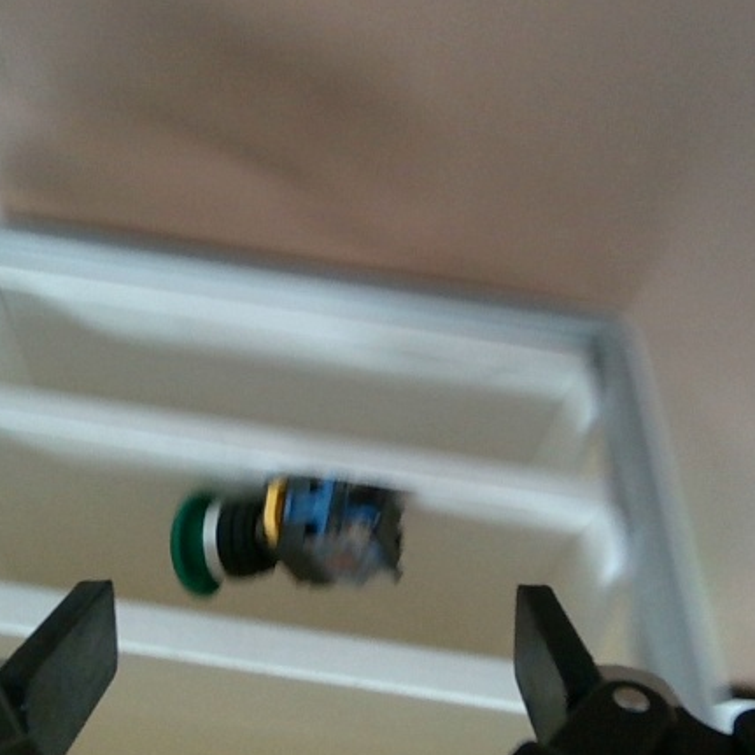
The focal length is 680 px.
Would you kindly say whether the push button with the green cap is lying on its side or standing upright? It is lying on its side.
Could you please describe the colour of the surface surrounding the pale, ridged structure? The surrounding surface is a plain brownish colour.
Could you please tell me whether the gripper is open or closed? The gripper is open, with its two dark jaws held well apart.
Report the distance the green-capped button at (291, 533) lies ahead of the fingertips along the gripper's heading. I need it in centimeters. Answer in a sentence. The gripper's remaining advance to be level with the green-capped button at (291, 533) is 6.1 cm.
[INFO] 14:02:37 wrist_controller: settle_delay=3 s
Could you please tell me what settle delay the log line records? The log line records a settle delay of 3 s.
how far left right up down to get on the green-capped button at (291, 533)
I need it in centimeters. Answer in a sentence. The lateral and vertical move bringing the gripper in line with the green-capped button at (291, 533) is 1.2 cm to the left and 0.1 cm up.
